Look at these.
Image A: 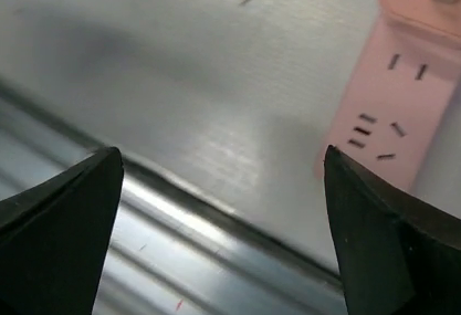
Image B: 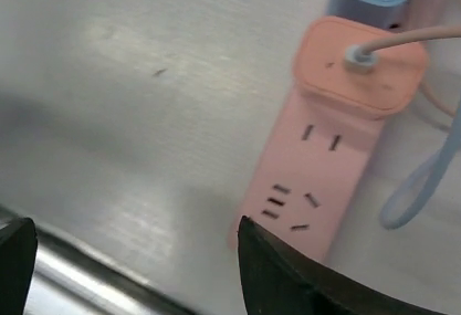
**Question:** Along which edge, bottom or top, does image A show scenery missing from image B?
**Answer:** bottom

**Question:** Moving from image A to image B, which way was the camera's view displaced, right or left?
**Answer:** right

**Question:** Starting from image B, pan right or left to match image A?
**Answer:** left

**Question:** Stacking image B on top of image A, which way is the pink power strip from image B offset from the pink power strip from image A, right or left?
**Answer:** left

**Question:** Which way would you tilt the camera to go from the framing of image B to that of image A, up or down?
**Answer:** down

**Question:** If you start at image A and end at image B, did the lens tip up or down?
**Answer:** up

